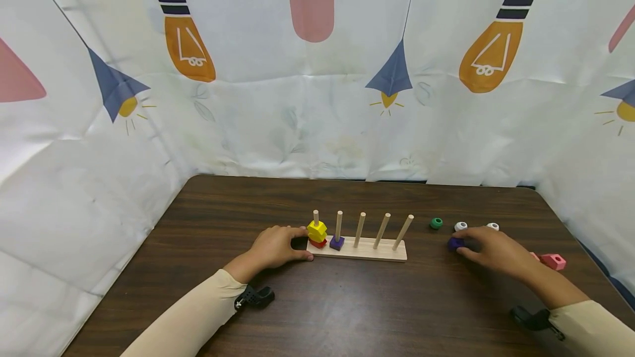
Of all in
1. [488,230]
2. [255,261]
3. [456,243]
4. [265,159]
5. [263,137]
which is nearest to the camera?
[255,261]

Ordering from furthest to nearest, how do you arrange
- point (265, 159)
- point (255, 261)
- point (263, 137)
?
point (265, 159) > point (263, 137) > point (255, 261)

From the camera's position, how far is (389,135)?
22.83 inches

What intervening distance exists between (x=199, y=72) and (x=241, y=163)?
0.264m

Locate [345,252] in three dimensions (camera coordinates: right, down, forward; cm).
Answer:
(4.0, 17.9, 50.5)

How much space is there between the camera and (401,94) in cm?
50.1

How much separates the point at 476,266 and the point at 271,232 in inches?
17.47

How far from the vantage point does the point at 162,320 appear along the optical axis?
34.3cm

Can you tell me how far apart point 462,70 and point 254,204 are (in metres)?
0.567

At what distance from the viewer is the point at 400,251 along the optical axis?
0.502 meters

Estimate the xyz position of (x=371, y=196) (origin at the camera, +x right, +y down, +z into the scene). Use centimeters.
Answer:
(12.3, 5.5, 63.0)

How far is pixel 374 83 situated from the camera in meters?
0.470

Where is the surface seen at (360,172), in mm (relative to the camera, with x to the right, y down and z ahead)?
(98, -21, 667)

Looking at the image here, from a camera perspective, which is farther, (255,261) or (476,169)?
(476,169)

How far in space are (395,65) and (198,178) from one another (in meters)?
0.625

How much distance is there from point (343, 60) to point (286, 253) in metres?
0.438

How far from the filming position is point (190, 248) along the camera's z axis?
1.693 ft

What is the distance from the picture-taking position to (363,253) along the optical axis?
1.641 ft

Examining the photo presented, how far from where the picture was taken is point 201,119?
0.548 meters

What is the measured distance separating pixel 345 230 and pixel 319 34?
45.0 cm

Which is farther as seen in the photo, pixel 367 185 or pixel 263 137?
pixel 367 185

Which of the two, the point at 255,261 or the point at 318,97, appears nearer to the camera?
the point at 255,261

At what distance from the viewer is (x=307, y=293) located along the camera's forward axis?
450 mm
